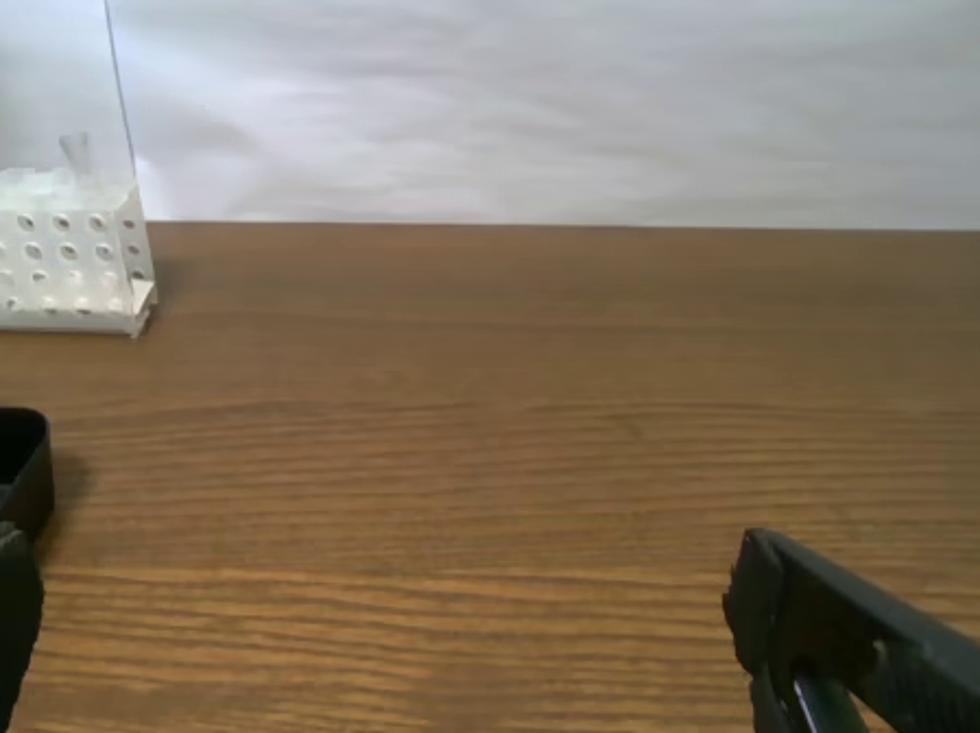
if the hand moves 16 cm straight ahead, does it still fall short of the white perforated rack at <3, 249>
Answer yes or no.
Yes

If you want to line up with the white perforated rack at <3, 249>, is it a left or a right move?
Left for the white perforated rack at <3, 249>.

